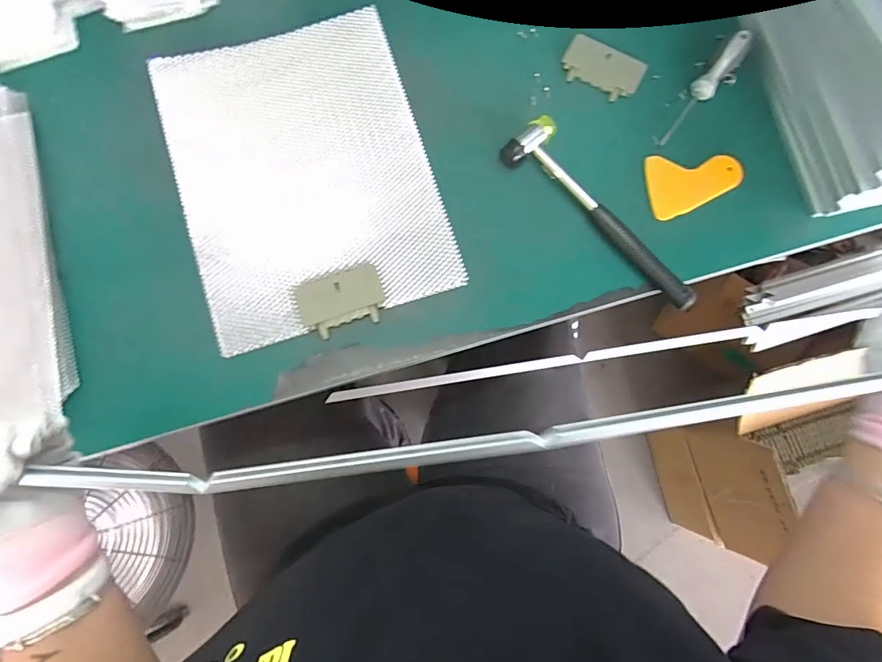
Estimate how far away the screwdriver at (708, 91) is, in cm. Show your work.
Edge pixels: (751, 33), (658, 143)
Real size across the view ≈ 15.3 cm
Apparent size = sqrt((751 - 658)^2 + (143 - 33)^2) = 144 px
Focal length ≈ 460 px
Distance = focal length * real size / apparent size = 460 * 15.3 / 144 = 48.9 cm
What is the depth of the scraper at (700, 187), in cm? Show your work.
Edge pixels: (644, 178), (744, 176)
Real size across the view ≈ 10.7 cm
Apparent size = sqrt((744 - 644)^2 + (178 - 176)^2) = 100 px
Distance = focal length * real size / apparent size = 460 * 10.7 / 100 = 49.2 cm
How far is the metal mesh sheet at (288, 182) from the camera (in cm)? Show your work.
Edge pixels: (268, 37), (348, 315)
Real size across the view ≈ 30.1 cm
Apparent size = sqrt((348 - 268)^2 + (315 - 37)^2) = 289 px
Distance = focal length * real size / apparent size = 460 * 30.1 / 289 = 47.9 cm
